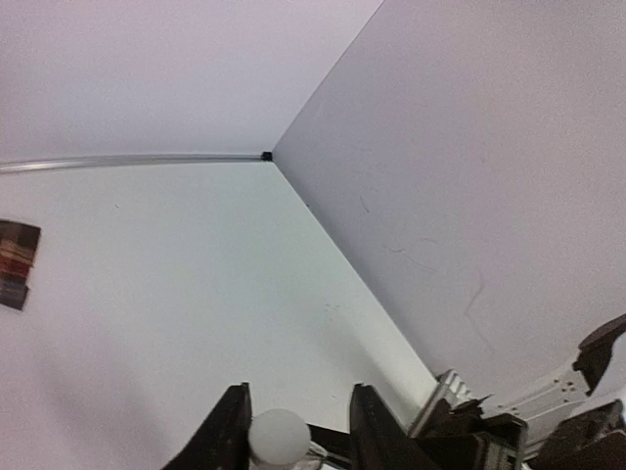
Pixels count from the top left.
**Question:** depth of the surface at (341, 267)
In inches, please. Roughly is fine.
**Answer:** 30

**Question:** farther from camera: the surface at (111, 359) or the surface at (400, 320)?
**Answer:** surface at (400, 320)

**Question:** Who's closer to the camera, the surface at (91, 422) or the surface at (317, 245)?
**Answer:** surface at (91, 422)

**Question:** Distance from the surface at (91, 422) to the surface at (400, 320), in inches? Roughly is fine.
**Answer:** 26

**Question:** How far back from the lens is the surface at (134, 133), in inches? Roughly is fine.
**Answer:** 23

